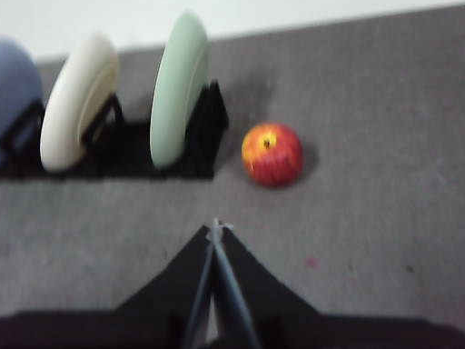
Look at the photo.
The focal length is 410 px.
Q1. If you pull the cream plate near (x=78, y=101) toward the centre of the photo, on which side of it are you, right or left?
A1. right

Q2. Seen from the wrist camera, should the robot steer its gripper left or right to retreat from the apple?
A2. left

